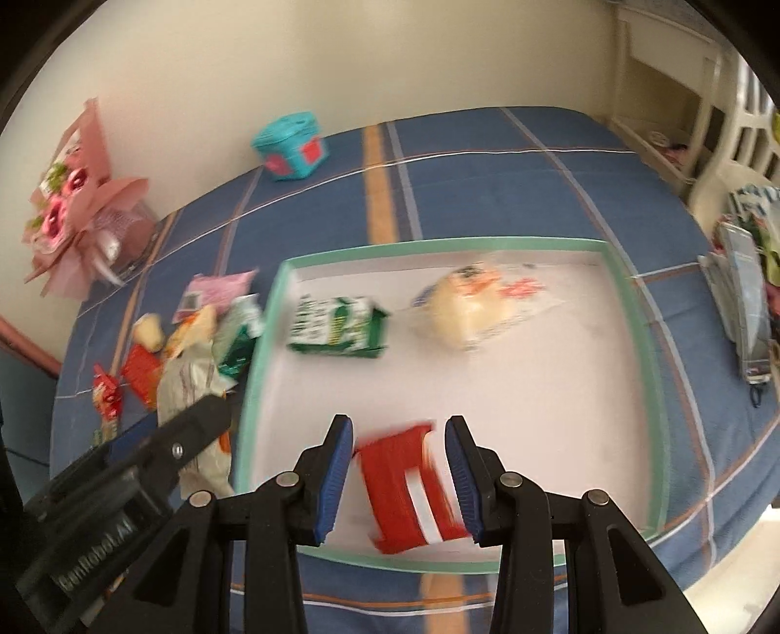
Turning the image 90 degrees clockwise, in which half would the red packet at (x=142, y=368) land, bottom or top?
Top.
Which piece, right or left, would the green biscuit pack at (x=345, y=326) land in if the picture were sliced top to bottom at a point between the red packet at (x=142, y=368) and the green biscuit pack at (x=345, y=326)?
Right.
